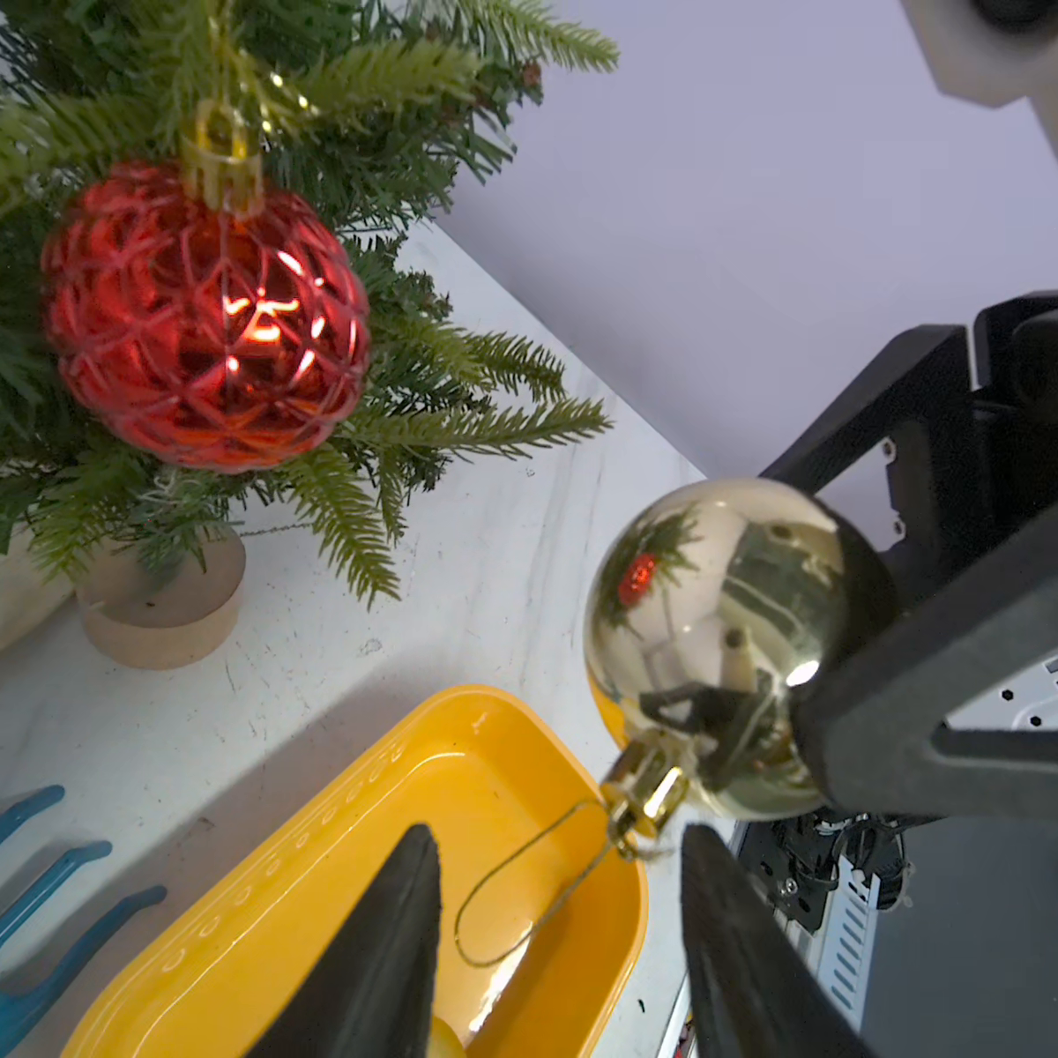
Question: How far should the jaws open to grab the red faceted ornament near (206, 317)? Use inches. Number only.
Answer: 2.0

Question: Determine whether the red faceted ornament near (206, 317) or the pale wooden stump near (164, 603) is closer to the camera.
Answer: red faceted ornament

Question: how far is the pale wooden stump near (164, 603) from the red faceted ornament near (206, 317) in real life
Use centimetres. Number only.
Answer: 26.8

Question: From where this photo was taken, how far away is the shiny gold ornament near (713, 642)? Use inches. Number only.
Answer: 3.7

